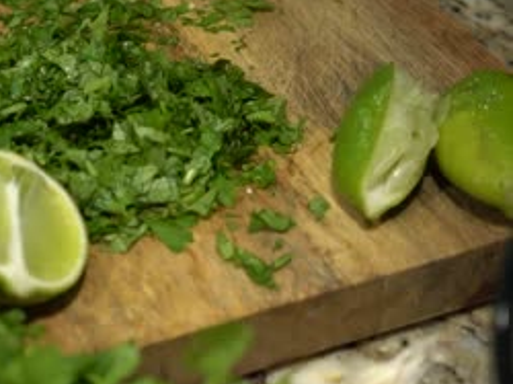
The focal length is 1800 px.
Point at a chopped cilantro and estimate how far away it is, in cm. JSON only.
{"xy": [251, 261], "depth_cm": 56.3}
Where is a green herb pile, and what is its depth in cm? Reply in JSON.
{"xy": [37, 74], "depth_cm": 61.1}
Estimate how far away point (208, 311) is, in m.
0.553
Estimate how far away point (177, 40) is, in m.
0.652
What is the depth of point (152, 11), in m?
0.660
